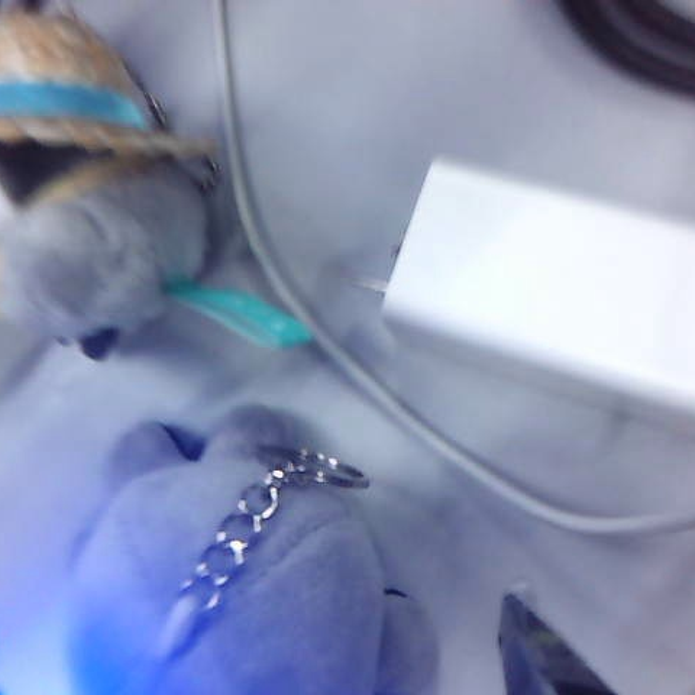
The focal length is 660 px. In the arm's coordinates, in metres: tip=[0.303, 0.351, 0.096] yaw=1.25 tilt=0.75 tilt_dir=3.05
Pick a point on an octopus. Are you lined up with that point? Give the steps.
Octopus: pixel (265, 610)
Spot straight below the gripper: (261, 587)
Gap right in the image ≈ 0.001 m
Gap up in the image ≈ -0.003 m
Image right, in the arm's axes = (cos(yaw), sin(yaw)) = (cos(1.25), sin(1.25)) = (0.315, 0.949)
Image up, in the arm's axes = (-sin(yaw), cos(yaw)) = (-0.949, 0.315)
Move = gap right · image right + gap up · image up = 0.001 · (0.315, 0.949) + (-0.003) · (-0.949, 0.315) = (0.003, 0.000) m
Target = tip + move = (0.303, 0.351) + (0.003, 0.000) = (0.306, 0.351) m
Length of the move = √(0.003² + 0.000²) = 0.003 m
Lined up (within 0.02 m)? 0.003 < 0.02, so yes
